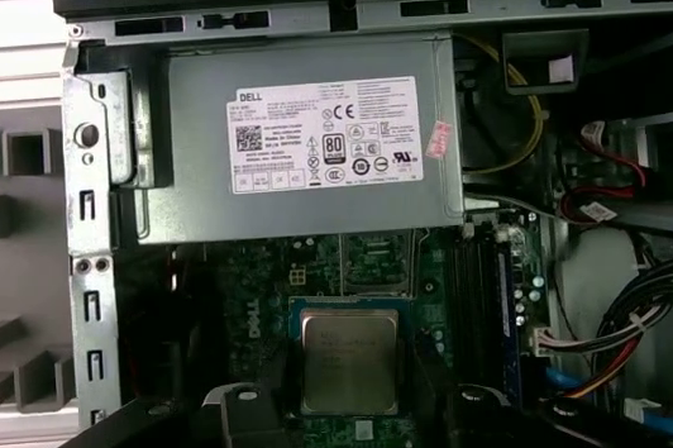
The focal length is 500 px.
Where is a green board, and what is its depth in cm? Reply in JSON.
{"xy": [247, 287], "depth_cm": 34.4}
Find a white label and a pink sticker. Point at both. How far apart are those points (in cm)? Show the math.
White label: at (324, 133), depth ≈ 20.4 cm
Pink sticker: at (438, 141), depth ≈ 20.4 cm
Difference in the image plane ≈ 4.7 cm
Depth difference = 20.4 - 20.4 = 0.0 cm
Distance = √(difference in the image plane² + depth difference²) = √(4.7² + 0.0²) = 4.7 cm
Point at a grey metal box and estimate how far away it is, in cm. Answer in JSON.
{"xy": [296, 199], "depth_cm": 20.3}
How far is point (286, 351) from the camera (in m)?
0.145
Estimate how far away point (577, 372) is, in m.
0.359
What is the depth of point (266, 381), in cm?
12.2
